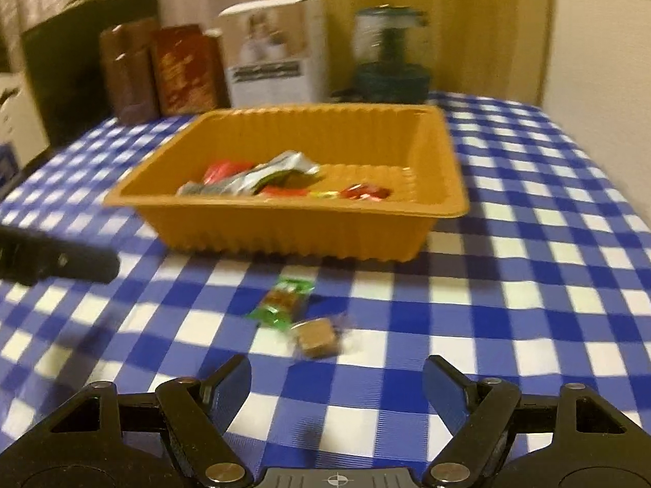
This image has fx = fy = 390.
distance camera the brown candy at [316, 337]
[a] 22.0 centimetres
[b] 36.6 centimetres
a
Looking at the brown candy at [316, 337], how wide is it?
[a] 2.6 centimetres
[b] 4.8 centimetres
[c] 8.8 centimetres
a
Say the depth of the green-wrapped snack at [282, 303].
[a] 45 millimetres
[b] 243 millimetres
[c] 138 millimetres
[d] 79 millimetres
b
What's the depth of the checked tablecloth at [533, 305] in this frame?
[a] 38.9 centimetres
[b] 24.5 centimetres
b
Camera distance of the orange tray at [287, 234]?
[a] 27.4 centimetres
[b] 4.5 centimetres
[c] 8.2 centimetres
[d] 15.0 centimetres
a
